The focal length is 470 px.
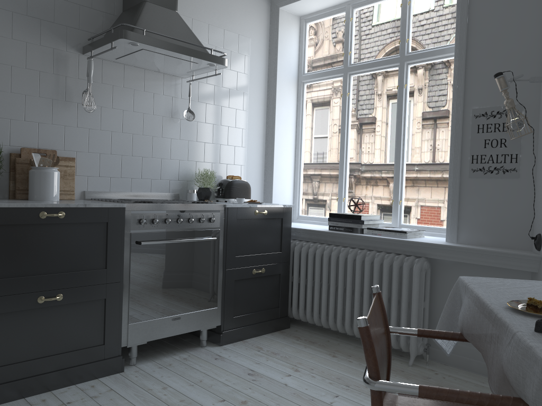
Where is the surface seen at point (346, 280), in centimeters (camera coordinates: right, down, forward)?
(58, 60, 363)

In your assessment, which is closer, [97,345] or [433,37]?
[97,345]

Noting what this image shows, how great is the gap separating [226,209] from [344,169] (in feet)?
4.42

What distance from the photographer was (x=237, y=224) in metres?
3.50

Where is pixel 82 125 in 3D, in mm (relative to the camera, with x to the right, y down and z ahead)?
(-1310, -542, 3258)

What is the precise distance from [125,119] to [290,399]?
2259 mm

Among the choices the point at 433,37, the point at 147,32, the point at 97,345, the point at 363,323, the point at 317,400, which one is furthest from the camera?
the point at 433,37

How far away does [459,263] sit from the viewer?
3.17 m

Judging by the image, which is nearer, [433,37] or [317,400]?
[317,400]

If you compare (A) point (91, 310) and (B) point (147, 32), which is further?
(B) point (147, 32)

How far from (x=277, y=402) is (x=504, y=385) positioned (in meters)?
1.57

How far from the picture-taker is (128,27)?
3031 mm

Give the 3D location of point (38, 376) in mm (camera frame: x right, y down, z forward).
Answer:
(-1252, 936, 2526)

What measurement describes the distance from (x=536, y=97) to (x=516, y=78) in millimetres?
225

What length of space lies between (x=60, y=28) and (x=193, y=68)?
92 centimetres

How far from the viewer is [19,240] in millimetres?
2451

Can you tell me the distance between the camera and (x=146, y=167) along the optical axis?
3622mm

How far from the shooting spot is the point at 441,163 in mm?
3635

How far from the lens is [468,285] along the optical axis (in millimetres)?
1646

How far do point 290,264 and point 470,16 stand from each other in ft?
7.45

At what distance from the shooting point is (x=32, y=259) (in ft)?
8.20

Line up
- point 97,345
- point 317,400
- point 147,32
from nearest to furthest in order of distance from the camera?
1. point 317,400
2. point 97,345
3. point 147,32

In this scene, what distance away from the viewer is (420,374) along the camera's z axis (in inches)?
119
